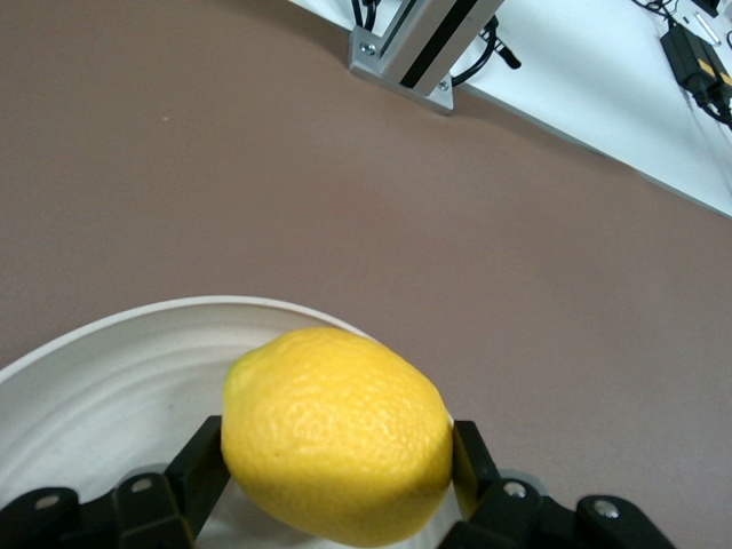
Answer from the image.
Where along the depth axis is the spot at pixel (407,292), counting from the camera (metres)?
0.236 m.
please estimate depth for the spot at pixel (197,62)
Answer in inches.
9.1 in.
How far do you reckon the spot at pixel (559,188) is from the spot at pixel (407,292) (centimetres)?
19.2 cm.
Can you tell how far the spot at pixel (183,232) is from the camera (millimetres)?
191 mm.
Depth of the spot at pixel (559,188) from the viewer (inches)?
13.8 in.
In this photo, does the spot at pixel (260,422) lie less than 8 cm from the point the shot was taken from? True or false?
False.
